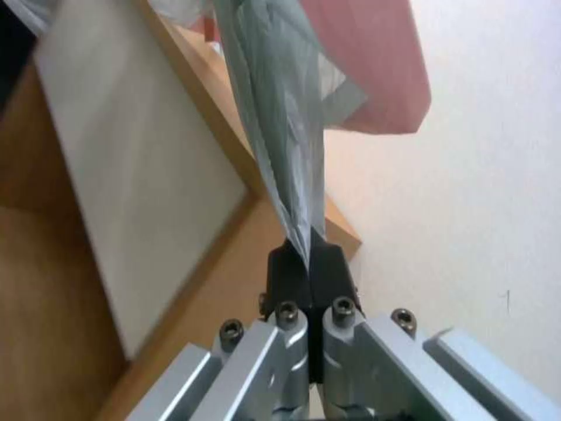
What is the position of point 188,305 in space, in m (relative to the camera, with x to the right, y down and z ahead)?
(-0.072, 0.055, 0.222)

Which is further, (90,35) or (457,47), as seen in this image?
(457,47)

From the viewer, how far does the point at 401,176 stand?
461 mm

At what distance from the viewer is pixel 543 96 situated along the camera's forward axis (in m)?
0.376

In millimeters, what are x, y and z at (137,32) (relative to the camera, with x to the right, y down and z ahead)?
(-141, -133, 278)

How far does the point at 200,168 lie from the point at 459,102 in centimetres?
40.6

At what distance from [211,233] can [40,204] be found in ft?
1.592

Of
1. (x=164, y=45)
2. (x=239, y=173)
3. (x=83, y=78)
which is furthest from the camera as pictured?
(x=83, y=78)

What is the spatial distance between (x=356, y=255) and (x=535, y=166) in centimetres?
25.6

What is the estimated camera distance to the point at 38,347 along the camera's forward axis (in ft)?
1.300

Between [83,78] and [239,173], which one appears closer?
[239,173]

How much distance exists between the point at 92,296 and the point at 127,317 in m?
0.328

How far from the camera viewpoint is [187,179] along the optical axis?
22.9 cm

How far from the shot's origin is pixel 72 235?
21.26 inches

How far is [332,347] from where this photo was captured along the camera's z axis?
0.091 meters

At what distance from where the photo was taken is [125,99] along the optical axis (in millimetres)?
276

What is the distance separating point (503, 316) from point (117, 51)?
1.706 feet

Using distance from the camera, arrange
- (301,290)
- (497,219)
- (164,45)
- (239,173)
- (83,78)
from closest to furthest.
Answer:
(301,290) → (239,173) → (164,45) → (83,78) → (497,219)

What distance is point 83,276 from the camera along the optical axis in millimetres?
508

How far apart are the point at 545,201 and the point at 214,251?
0.419 metres

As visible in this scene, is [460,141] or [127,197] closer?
[127,197]

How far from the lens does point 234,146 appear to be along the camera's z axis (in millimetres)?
199

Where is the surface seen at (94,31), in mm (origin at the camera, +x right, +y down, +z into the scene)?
(-212, -154, 320)
